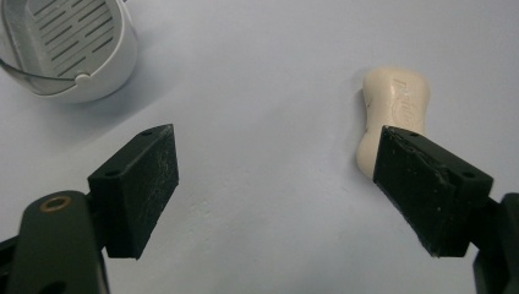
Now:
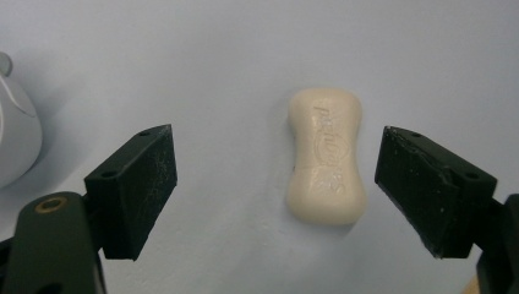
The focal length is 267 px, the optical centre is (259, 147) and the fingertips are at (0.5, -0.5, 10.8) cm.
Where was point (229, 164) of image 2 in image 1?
[301, 122]
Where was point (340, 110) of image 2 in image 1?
[416, 85]
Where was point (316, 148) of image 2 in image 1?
[394, 112]
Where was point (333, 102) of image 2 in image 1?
[410, 77]
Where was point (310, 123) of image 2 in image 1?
[389, 91]
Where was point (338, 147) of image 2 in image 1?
[413, 115]
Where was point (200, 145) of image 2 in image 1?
[275, 101]
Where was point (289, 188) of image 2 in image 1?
[360, 146]
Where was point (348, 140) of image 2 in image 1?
[421, 110]
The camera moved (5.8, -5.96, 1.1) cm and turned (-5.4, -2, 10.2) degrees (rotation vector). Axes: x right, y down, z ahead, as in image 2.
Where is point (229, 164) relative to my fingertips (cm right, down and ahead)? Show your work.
Match in image 1: (301, 122)
Lens distortion: small
With the camera's turn undone = (301, 122) rotated by (5.4, 2, -10.2) degrees = (304, 88)
Parallax in y = 88 − 164 = -76 px
Pixels from centre = 88 − 147 = -59 px
Depth = (focal length × move down − pixels from centre × move ahead) ÷ parallax = (267 × (-5.96) − (-59) × 1.1) ÷ (-76) = (-1591.32 − (-64.9)) ÷ (-76) = -1526.42 ÷ (-76) = 20.1 cm
Right of the camera = (x − centre x) × depth ÷ focal length = (229 − 259) × 20.1 ÷ 267 = -2.3 cm
Down from the camera = (y − centre y) × depth ÷ focal length = (164 − 147) × 20.1 ÷ 267 = 1.3 cm
From the fingertips = (right, down, depth) − fingertips = (-2.3, 1.3, 20.1) − (0.5, -0.5, 10.8) = (-2.8, 1.8, 9.3) cm
If I closed now, would that point be between the fingertips? no
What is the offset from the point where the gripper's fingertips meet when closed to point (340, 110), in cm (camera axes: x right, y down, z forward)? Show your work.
Match in image 1: (416, 85)
Lens distortion: small
With the camera's turn undone = (416, 85) rotated by (5.4, 2, -10.2) degrees = (418, 27)
Parallax in y = 27 − 110 = -83 px
Pixels from centre = 27 − 147 = -120 px
Depth = (focal length × move down − pixels from centre × move ahead) ÷ parallax = (267 × (-5.96) − (-120) × 1.1) ÷ (-83) = (-1591.32 − (-132)) ÷ (-83) = -1459.32 ÷ (-83) = 17.6 cm
Right of the camera = (x − centre x) × depth ÷ focal length = (340 − 259) × 17.6 ÷ 267 = 5.3 cm
Down from the camera = (y − centre y) × depth ÷ focal length = (110 − 147) × 17.6 ÷ 267 = -2.4 cm
From the fingertips = (right, down, depth) − fingertips = (5.3, -2.4, 17.6) − (0.5, -0.5, 10.8) = (4.8, -1.9, 6.8) cm
If I closed now, would that point be between the fingertips? no
